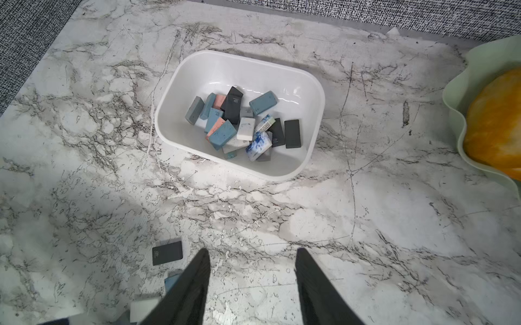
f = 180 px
**The blue eraser at [264, 102], left or right of the fingertips, and how much?**
Right: 1.7 centimeters

**how far do the fingers have to go forward to get to the white eraser at [247, 125]**
23.0 centimeters

**Is the black eraser at [292, 124] less than 40 centimeters from where the fingers end?**
Yes

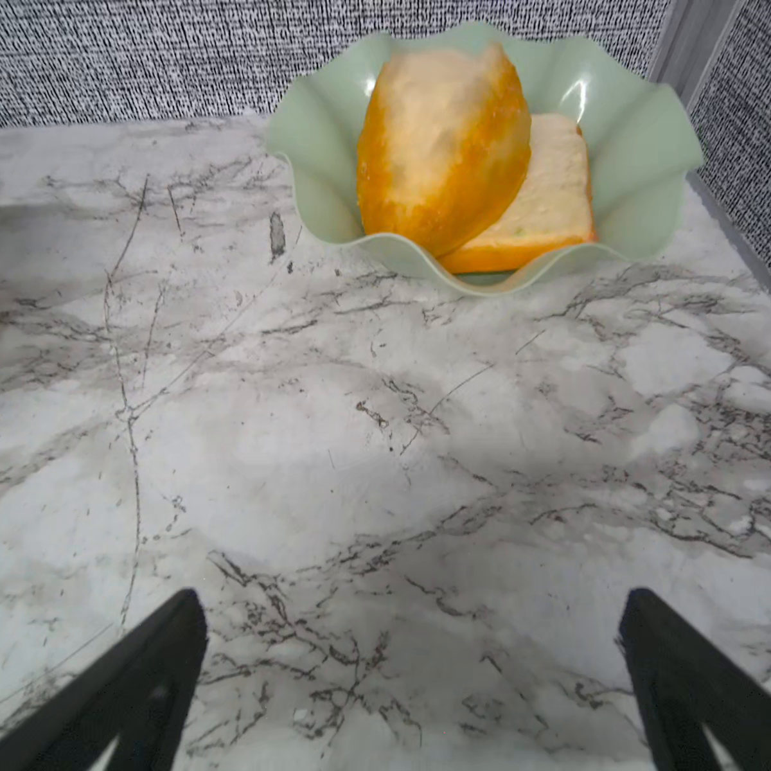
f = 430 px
**The green scalloped dish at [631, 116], left or right of the fingertips, and how much?**
Right: 12.1 centimeters

**how far do the fingers have to go forward to get to the green scalloped dish**
22.0 centimeters

**Is the bread slice at [446, 121] less than 8 centimeters from where the fingers end?**
No

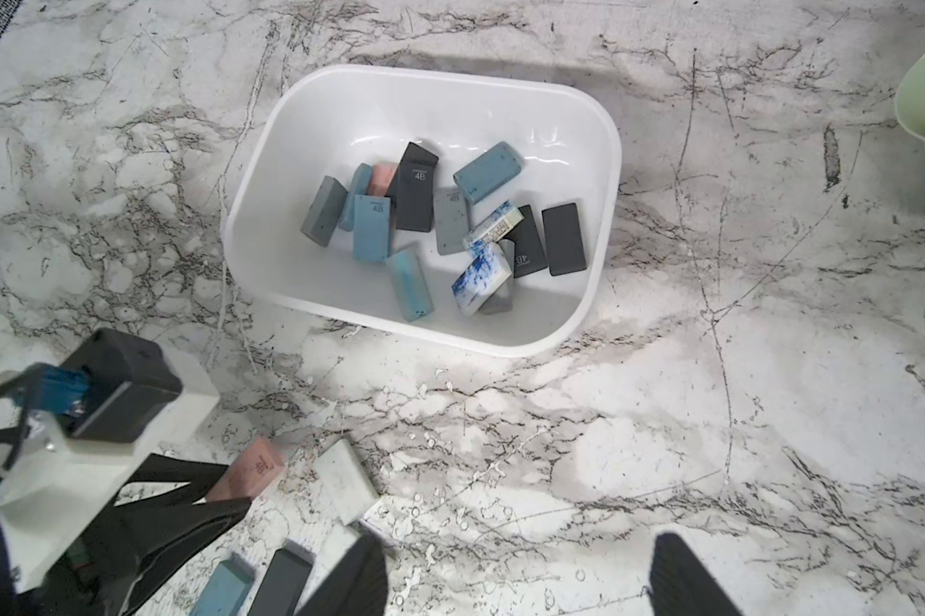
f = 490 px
**The teal eraser at [227, 589], left or right of the fingertips, and how much?**
Left: 19.0 centimeters

**how far do the fingers have to go forward to get to the teal eraser at [227, 589]**
13.6 centimeters

**Is the white eraser at [353, 493] less than 20 centimeters from where the fingers end?**
No

